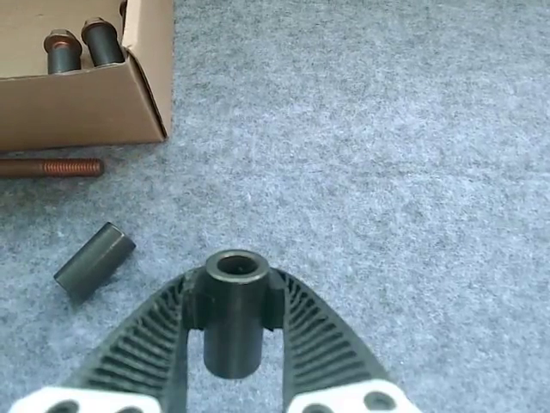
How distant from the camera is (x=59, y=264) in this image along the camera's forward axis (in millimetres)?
196

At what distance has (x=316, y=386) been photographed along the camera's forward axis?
0.270ft

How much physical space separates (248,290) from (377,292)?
94mm

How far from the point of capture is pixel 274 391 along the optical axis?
0.556 feet

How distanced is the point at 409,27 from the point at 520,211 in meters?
0.133

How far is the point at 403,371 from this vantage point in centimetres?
17.0

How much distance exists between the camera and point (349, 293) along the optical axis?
18.5 centimetres

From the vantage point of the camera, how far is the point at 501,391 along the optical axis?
16.6cm

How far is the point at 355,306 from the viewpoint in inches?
7.17

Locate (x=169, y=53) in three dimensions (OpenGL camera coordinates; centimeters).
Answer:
(-6.5, 8.9, -22.7)

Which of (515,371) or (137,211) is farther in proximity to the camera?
(137,211)

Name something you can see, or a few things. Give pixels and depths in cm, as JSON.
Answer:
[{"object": "black sleeve", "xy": [229, 322], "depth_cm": 11.3}]

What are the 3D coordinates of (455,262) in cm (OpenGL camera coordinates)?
(8.5, -2.8, -19.0)

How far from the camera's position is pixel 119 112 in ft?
0.610

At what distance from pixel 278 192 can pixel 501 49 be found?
0.168m

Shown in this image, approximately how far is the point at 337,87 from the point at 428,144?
0.062 m

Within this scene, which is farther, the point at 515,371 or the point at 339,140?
the point at 339,140
